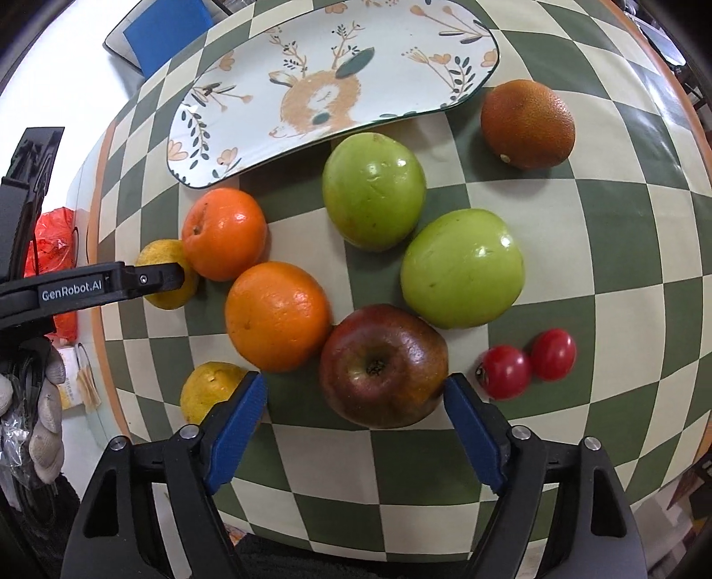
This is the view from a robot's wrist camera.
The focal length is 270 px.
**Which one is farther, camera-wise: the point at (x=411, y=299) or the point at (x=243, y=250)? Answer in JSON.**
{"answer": "point at (x=243, y=250)"}

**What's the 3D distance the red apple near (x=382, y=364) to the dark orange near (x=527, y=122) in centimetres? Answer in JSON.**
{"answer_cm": 13.5}

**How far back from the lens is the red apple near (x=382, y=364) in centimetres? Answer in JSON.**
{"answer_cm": 11.9}

